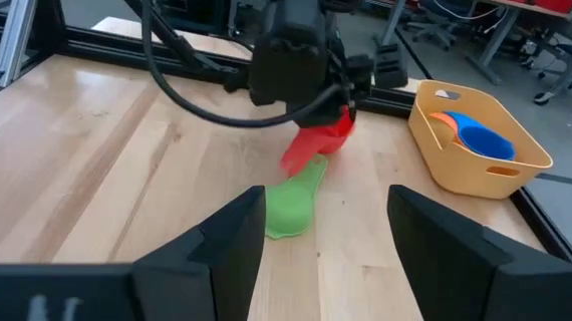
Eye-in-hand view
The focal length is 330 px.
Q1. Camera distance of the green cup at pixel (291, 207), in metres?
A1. Around 0.334 m.

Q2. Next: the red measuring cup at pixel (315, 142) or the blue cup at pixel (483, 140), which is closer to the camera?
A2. The red measuring cup is the nearer one.

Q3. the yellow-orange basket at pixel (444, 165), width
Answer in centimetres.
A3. Maybe 20.9 cm.

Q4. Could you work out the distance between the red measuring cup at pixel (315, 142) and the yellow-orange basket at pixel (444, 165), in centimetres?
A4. I get 18.8 cm.

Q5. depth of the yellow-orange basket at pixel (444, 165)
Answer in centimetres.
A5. Looks like 43.8 cm.

